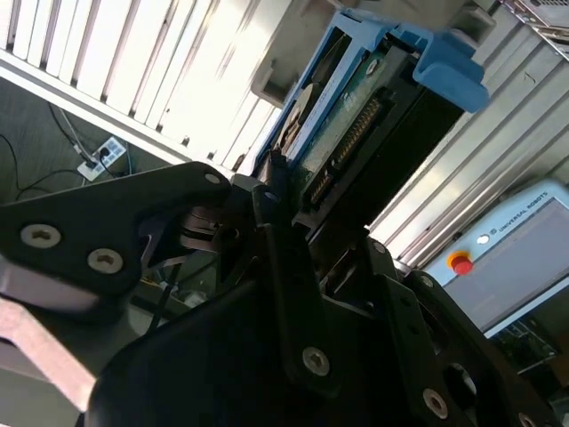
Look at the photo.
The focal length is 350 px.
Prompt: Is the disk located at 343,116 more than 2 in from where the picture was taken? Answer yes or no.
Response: Yes.

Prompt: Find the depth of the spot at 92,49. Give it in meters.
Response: Roughly 0.440 m.

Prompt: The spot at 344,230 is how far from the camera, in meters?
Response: Roughly 0.125 m.

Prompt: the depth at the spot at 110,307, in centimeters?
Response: Roughly 6.4 cm.

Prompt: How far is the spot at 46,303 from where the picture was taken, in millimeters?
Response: Roughly 63 mm.

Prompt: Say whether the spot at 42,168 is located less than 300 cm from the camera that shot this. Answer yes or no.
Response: Yes.

